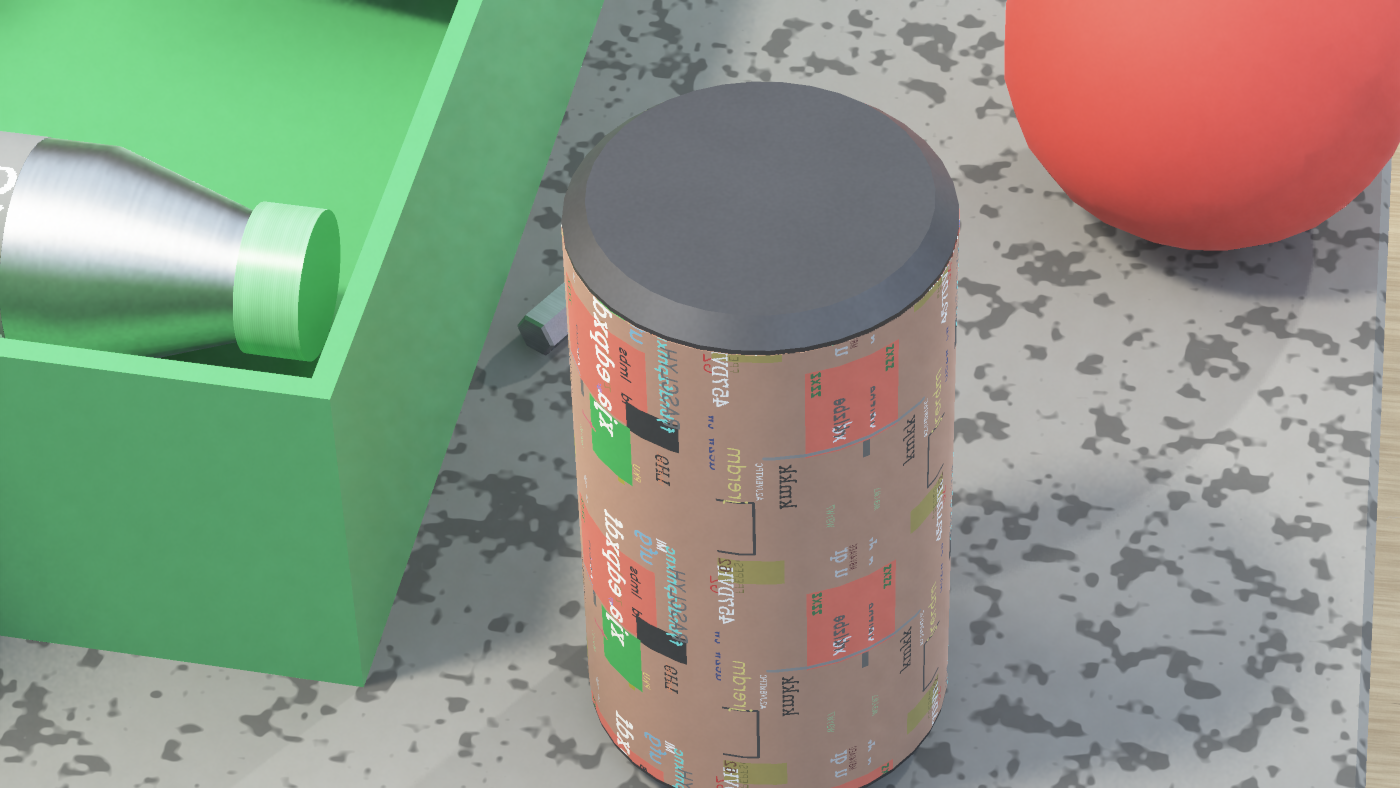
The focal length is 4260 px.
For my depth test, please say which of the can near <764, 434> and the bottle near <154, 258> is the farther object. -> The bottle
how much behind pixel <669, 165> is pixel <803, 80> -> Approx. 203 mm
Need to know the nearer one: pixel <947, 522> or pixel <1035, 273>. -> Pixel <947, 522>
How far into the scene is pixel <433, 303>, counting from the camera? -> Approx. 808 mm
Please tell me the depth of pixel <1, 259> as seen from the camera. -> Approx. 821 mm
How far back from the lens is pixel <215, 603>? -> Approx. 784 mm
